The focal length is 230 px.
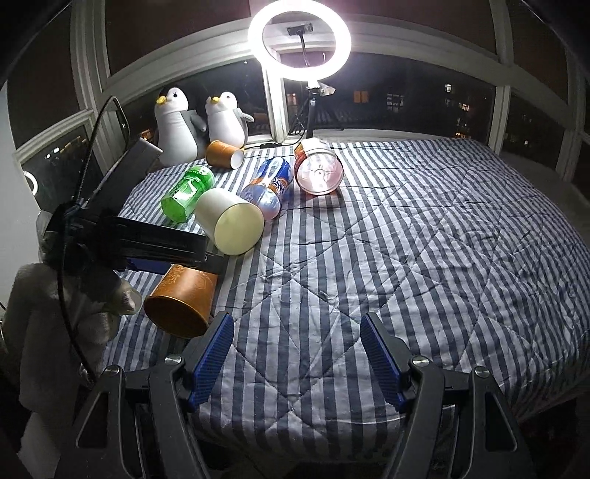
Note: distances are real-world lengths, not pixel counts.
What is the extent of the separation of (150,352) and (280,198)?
0.28 meters

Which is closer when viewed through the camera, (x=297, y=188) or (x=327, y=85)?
(x=297, y=188)

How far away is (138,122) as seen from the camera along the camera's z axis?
63.1 cm

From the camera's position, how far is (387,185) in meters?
0.40

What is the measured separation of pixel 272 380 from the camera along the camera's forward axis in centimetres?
18.6

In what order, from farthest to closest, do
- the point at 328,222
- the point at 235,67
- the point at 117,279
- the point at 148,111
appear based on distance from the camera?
1. the point at 148,111
2. the point at 235,67
3. the point at 328,222
4. the point at 117,279

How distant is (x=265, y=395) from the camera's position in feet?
0.58

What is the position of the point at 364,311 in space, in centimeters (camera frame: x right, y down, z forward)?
(7.1, 5.8, 22.4)

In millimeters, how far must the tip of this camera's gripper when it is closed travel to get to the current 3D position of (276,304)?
117

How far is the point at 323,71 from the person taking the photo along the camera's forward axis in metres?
0.44

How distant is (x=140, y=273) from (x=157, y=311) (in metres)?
0.14

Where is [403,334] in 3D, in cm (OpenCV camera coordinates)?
(10.6, 7.8, 19.8)

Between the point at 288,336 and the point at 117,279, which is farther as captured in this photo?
the point at 288,336

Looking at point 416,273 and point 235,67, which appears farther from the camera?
point 235,67

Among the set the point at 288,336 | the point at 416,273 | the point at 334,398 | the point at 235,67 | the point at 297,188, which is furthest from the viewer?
the point at 235,67

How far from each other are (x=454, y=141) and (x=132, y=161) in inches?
29.86

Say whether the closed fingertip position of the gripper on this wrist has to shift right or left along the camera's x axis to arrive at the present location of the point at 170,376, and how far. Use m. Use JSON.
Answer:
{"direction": "left", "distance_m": 0.047}

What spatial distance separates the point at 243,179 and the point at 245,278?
28.7 centimetres

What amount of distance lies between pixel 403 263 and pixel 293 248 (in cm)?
14.6

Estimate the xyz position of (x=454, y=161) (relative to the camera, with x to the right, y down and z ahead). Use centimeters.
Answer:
(41.8, -24.8, 45.7)

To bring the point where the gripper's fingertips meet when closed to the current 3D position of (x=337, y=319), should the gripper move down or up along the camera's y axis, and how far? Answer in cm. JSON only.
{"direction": "down", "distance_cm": 2.8}

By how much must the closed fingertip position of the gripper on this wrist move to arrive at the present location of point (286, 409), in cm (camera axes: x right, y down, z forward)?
(-1.0, 9.8, 3.8)

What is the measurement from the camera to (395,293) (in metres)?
0.24

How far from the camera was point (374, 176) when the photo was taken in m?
0.43

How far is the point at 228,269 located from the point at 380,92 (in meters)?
0.73

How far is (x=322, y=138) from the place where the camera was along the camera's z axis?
646 millimetres

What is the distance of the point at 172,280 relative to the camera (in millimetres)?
195
